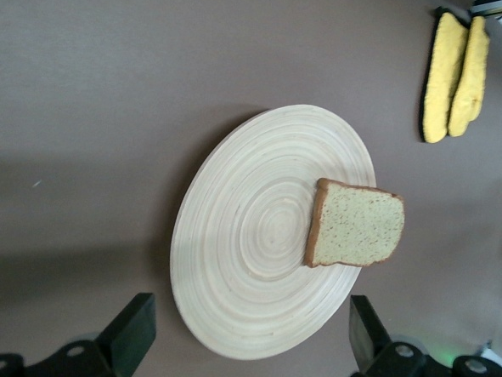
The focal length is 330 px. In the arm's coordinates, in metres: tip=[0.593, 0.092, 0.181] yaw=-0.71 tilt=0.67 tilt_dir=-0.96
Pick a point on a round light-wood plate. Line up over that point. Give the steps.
Round light-wood plate: pixel (250, 300)
Going straight down, the gripper lands at: (143, 206)
Offset right in the picture ≈ 0.103 m
Offset up in the picture ≈ -0.135 m
Picture right, in the arm's axes = (cos(yaw), sin(yaw)) = (cos(-0.71), sin(-0.71)) = (0.758, -0.652)
Picture up, in the arm's axes = (-sin(yaw), cos(yaw)) = (0.652, 0.758)
Move = offset right * picture right + offset up * picture up = 0.103 * (0.758, -0.652) + (-0.135) * (0.652, 0.758) = (-0.010, -0.169) m
New position = tip + move = (0.593, 0.092) + (-0.010, -0.169) = (0.583, -0.077) m
Length of the move = sqrt((-0.010)^2 + (-0.169)^2) = 0.169 m
Lined up before the move (within 0.02 m)? 0.169 >= 0.02, so no
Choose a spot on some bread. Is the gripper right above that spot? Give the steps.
Bread: pixel (358, 221)
Going straight down, the gripper lands at: (143, 206)
Offset right in the picture ≈ 0.257 m
Offset up in the picture ≈ -0.065 m
Picture right, in the arm's axes = (cos(yaw), sin(yaw)) = (cos(-0.71), sin(-0.71)) = (0.758, -0.652)
Picture up, in the arm's axes = (-sin(yaw), cos(yaw)) = (0.652, 0.758)
Move = offset right * picture right + offset up * picture up = 0.257 * (0.758, -0.652) + (-0.065) * (0.652, 0.758) = (0.152, -0.217) m
New position = tip + move = (0.593, 0.092) + (0.152, -0.217) = (0.745, -0.125) m
Length of the move = sqrt(0.152^2 + (-0.217)^2) = 0.265 m
Lined up (within 0.02 m)? 0.265 >= 0.02, so no
